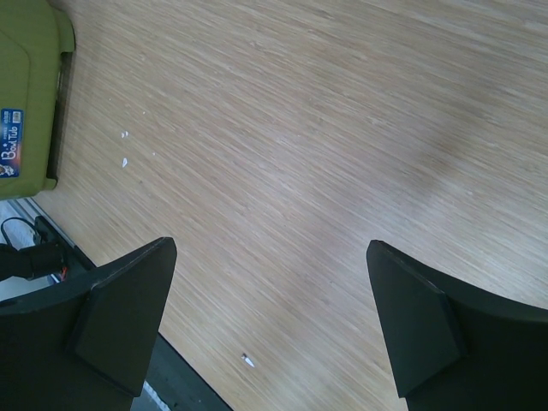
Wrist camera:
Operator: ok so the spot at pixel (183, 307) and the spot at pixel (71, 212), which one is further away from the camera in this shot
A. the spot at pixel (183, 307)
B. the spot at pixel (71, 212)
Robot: B.
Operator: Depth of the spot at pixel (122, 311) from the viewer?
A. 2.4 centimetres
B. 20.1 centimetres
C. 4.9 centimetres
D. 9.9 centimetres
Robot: D.
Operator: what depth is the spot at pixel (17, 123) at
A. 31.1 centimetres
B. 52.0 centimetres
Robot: B.
